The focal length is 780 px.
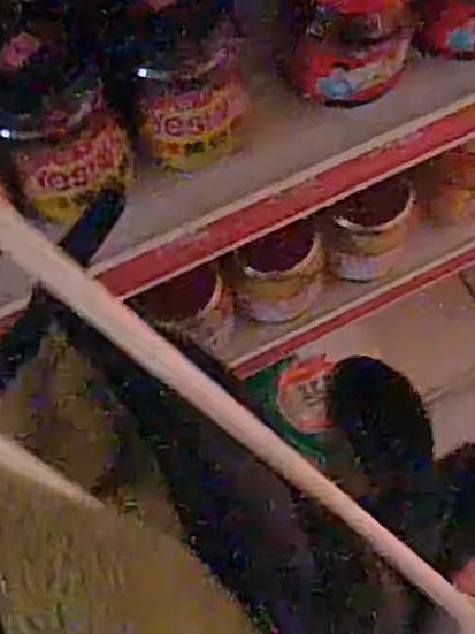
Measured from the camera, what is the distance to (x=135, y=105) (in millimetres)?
439

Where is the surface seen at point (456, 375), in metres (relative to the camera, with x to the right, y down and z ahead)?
(0.400, 0.108, 1.413)

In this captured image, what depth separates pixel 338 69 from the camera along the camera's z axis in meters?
0.481

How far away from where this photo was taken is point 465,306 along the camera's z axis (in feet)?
4.550

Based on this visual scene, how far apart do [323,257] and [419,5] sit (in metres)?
0.304

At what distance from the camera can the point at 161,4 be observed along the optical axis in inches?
17.01

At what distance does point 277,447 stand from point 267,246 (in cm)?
56.2

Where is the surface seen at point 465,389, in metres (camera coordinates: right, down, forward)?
(0.417, 0.133, 1.411)

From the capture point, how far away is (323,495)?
0.170 m

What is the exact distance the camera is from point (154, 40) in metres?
0.438

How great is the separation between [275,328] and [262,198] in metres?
0.325

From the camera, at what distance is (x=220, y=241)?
1.615 ft

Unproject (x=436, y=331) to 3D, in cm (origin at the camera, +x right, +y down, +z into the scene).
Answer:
(36.3, 2.8, 141.0)

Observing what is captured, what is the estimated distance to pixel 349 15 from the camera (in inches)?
18.42

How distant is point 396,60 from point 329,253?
0.927 feet

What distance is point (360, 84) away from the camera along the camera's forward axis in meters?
0.485
